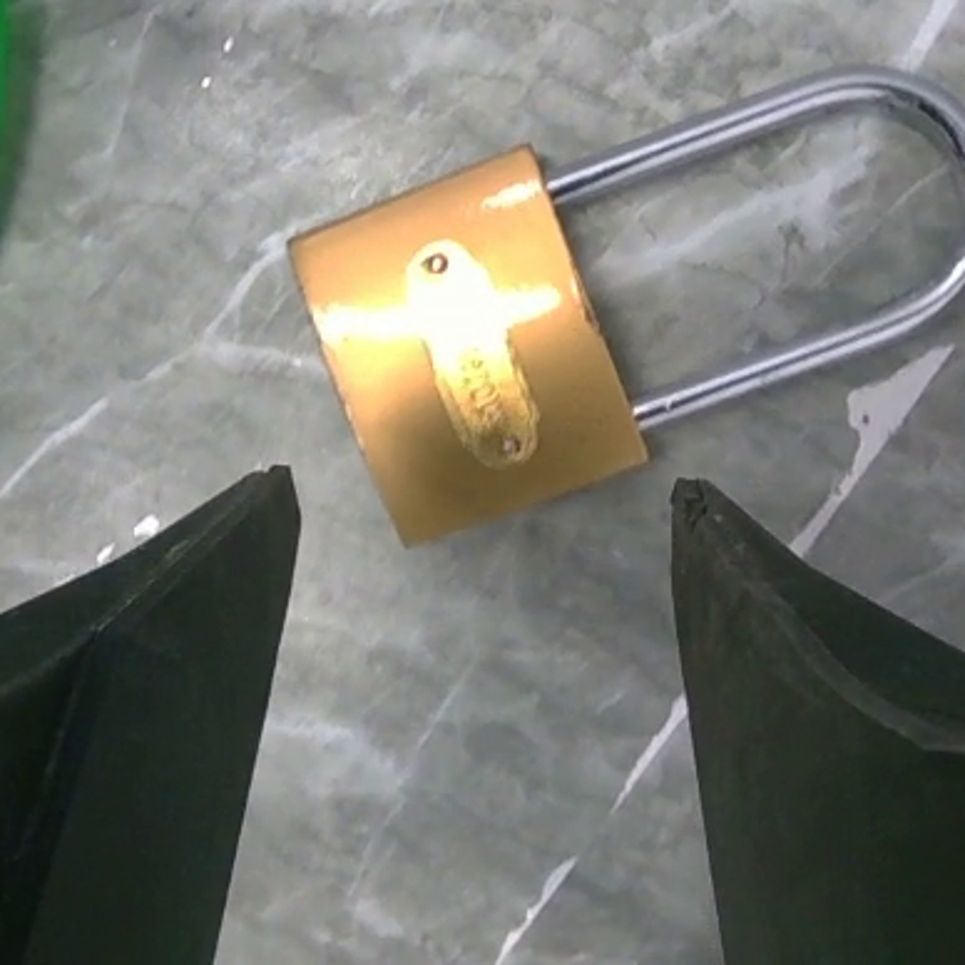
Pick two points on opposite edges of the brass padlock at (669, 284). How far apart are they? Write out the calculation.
True size ≈ 4.8 cm
Edge pixels: (615, 149), (717, 405)
Size in pixels = √((717 − 615)² + (405 − 149)²) = 276 px
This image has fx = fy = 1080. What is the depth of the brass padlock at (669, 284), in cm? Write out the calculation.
Depth = focal length × true size ÷ size in pixels = 1080 × 4.8 ÷ 276 = 18.8 cm
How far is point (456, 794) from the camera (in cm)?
20.1
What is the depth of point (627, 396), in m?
0.180
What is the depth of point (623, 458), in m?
0.179
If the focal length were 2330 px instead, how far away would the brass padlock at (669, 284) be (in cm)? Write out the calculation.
Depth = focal length × true size ÷ size in pixels = 2330 × 4.8 ÷ 276 = 40.5 cm
